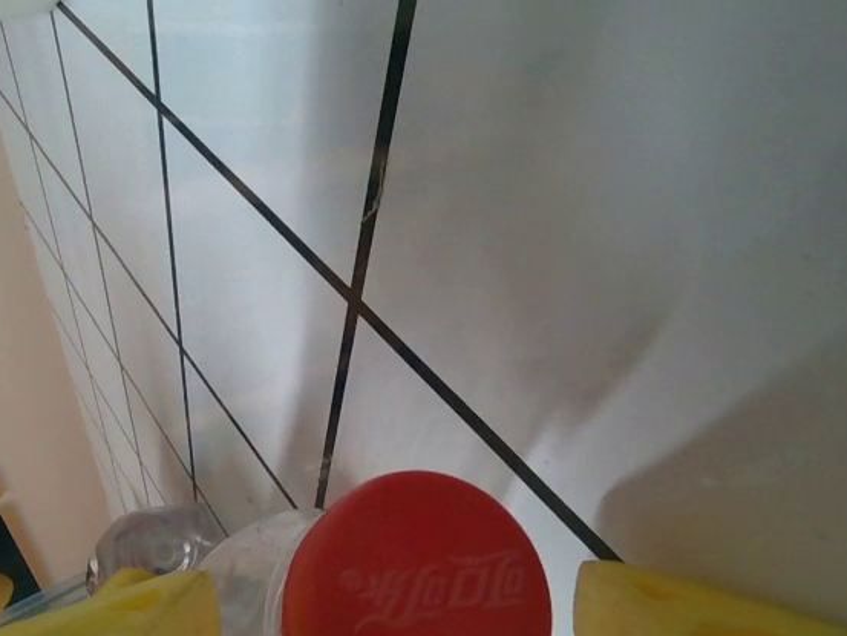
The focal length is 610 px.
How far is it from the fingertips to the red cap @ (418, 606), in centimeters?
The fingertips are 2.1cm from the red cap @ (418, 606).
